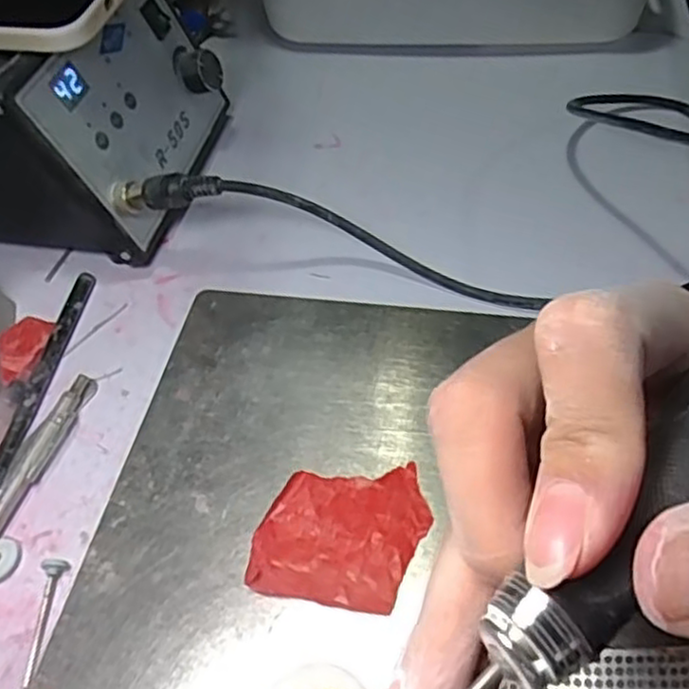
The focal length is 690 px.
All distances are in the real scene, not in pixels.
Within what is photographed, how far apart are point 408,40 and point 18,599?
16.02 inches

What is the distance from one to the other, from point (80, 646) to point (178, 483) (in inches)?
2.62

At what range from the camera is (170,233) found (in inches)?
15.60

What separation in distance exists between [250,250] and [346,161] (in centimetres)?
9.1

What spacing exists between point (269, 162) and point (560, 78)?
0.21m

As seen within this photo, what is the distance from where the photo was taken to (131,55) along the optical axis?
1.199 ft

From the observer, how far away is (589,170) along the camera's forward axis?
0.39 metres

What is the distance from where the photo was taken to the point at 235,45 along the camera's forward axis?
50.5cm

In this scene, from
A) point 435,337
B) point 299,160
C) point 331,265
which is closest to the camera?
point 435,337

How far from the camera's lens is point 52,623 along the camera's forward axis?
28.2 cm

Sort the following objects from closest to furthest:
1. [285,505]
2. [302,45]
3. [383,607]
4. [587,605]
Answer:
[587,605] < [383,607] < [285,505] < [302,45]

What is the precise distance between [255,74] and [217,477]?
0.30m

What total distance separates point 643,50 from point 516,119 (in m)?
0.13

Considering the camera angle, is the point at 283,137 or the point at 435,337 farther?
the point at 283,137

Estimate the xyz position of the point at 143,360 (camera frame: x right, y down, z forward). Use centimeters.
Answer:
(-9.7, 0.6, 34.9)

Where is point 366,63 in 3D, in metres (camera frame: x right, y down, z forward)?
(0.016, -0.202, 0.479)

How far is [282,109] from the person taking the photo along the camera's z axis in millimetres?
455

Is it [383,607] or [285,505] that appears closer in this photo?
[383,607]

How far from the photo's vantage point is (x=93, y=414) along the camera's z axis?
13.16 inches

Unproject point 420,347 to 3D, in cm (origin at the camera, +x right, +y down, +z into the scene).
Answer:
(3.8, 0.0, 33.7)

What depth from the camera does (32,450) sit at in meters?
0.32

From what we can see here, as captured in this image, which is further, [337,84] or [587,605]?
[337,84]

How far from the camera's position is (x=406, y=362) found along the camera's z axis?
332mm
